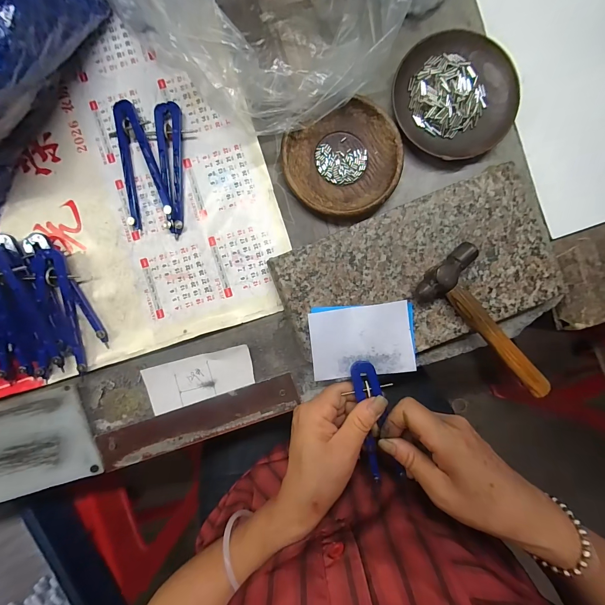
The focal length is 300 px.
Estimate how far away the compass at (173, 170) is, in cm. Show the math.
Opposite edges: (172, 101), (176, 238)
Real size ≈ 13.4 cm
Size in the image = √((176 - 172)² + (238 - 101)²) = 137 px
Depth = focal length × real size / size in the image = 300 × 13.4 / 137 = 29.3 cm
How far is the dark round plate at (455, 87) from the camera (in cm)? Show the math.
Opposite edges: (455, 29), (455, 160)
Real size ≈ 12.6 cm
Size in the image = 160 - 29 = 131 px
Depth = focal length × real size / size in the image = 300 × 12.6 / 131 = 28.9 cm
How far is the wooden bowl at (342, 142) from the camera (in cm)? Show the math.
Opposite edges: (290, 190), (399, 132)
Real size ≈ 11.9 cm
Size in the image = √((399 - 290)² + (190 - 132)²) = 123 px
Depth = focal length × real size / size in the image = 300 × 11.9 / 123 = 29.0 cm
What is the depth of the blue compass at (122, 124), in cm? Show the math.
Opposite edges: (121, 99), (140, 230)
Real size ≈ 12.9 cm
Size in the image = √((140 - 121)² + (230 - 99)²) = 132 px
Depth = focal length × real size / size in the image = 300 × 12.9 / 132 = 29.3 cm
